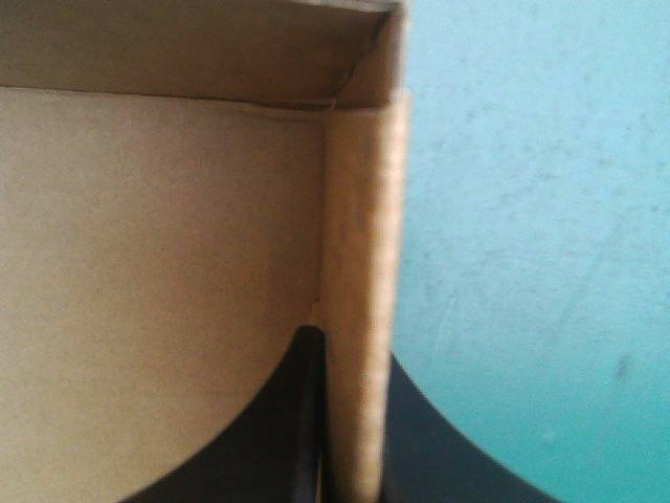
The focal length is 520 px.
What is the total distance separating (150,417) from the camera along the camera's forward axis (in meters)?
0.157

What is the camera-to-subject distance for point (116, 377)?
0.506ft

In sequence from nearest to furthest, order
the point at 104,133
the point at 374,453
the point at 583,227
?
the point at 374,453 < the point at 104,133 < the point at 583,227

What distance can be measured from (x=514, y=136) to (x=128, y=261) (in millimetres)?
125

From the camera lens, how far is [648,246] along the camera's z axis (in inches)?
7.16

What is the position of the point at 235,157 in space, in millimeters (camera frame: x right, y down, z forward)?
(-27, -19, 144)

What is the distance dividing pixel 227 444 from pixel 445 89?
12.6 cm

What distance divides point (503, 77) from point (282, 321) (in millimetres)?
102

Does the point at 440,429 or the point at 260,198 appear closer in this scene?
the point at 440,429

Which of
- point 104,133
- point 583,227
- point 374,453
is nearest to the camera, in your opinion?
point 374,453

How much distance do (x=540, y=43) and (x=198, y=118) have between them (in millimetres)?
108

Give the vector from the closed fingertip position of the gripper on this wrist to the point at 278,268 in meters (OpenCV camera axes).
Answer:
(-0.017, -0.020, 0.029)

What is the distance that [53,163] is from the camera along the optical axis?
0.142 m

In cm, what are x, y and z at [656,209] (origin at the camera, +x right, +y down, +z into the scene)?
(11.1, -0.6, 18.0)

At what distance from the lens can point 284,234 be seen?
149 millimetres

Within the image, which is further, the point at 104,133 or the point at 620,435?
the point at 620,435

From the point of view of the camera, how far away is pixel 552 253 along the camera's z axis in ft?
0.581

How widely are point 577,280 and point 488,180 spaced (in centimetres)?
4.9

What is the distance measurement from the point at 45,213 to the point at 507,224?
0.141 metres

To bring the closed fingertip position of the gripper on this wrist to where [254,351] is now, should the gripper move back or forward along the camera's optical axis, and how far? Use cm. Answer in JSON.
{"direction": "forward", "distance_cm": 3.3}

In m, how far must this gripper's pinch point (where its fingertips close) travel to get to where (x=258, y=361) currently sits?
0.042

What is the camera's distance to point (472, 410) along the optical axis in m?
0.184

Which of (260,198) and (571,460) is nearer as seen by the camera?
(260,198)

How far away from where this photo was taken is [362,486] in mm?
74

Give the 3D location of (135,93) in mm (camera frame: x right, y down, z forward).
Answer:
(-53, -35, 138)

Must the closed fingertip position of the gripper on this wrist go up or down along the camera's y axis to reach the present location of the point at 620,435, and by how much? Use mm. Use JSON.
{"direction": "down", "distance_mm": 45}

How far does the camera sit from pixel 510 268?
0.578ft
